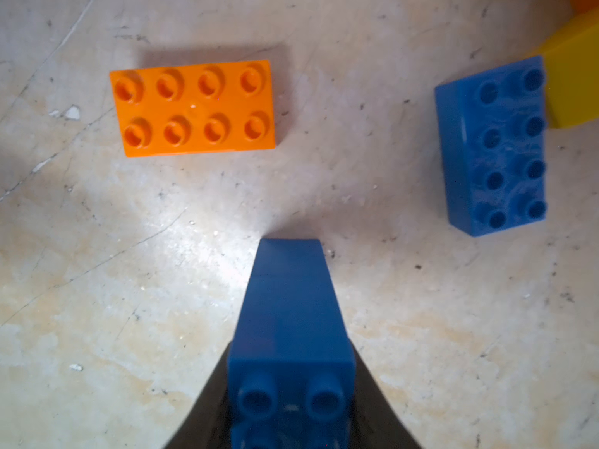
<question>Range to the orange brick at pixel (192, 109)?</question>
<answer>10.9 cm.</answer>
